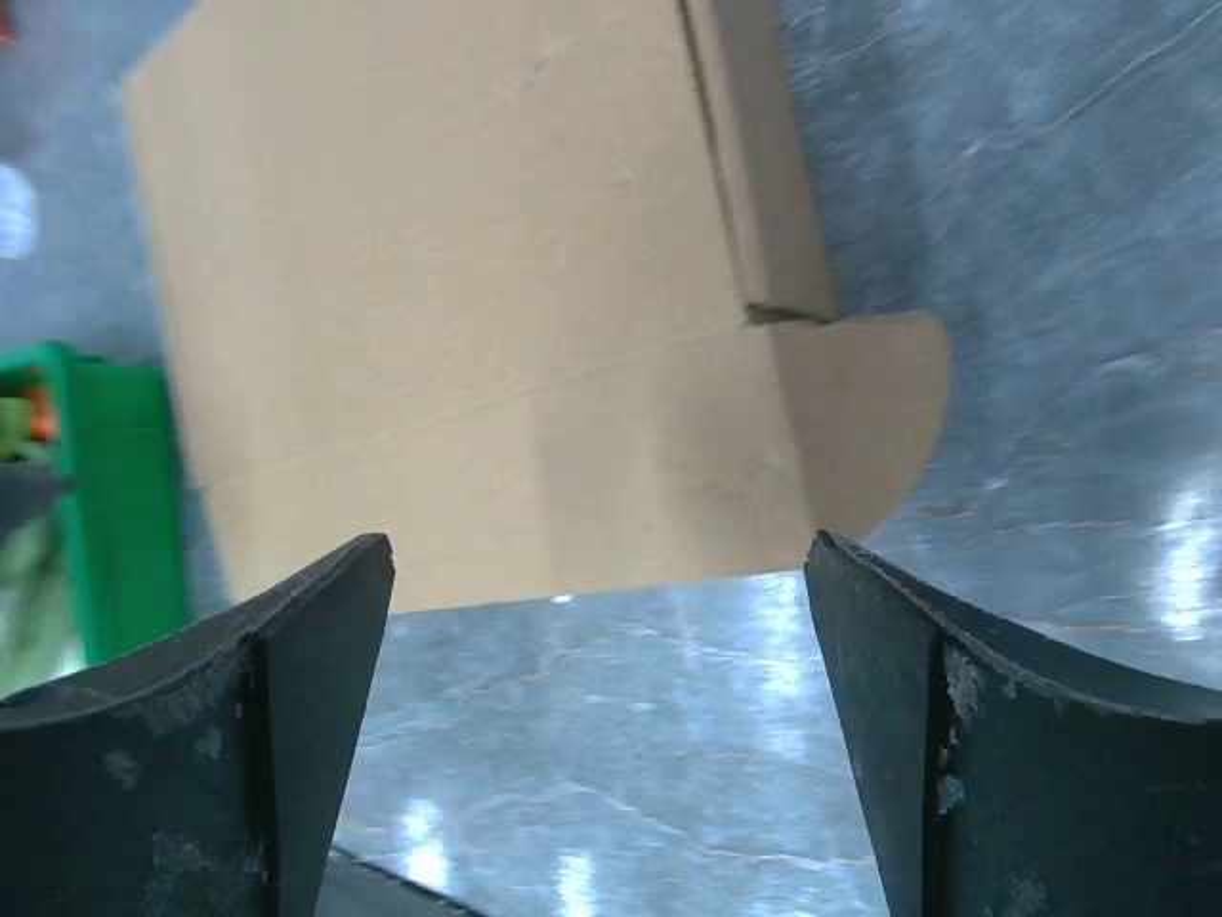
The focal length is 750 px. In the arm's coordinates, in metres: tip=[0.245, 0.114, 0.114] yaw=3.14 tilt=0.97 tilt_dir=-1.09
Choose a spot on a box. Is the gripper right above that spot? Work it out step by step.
Box: pixel (468, 239)
Going straight down, the gripper lands at: (699, 521)
Error right in the image ≈ -0.070 m
Error up in the image ≈ 0.078 m
Image right, in the arm's axes = (cos(yaw), sin(yaw)) = (cos(3.14), sin(3.14)) = (-1.000, 0.002)
Image up, in the arm's axes = (-sin(yaw), cos(yaw)) = (-0.002, -1.000)
Move = error right × image right + error up × image up = -0.070 × (-1.000, 0.002) + 0.078 × (-0.002, -1.000) = (0.070, -0.078) m
New position = tip + move = (0.245, 0.114) + (0.070, -0.078) = (0.315, 0.036) m
Distance to move = √(0.070² + (-0.078)²) = 0.105 m
Lined up (within 0.02 m)? 0.105 ≥ 0.02, so no
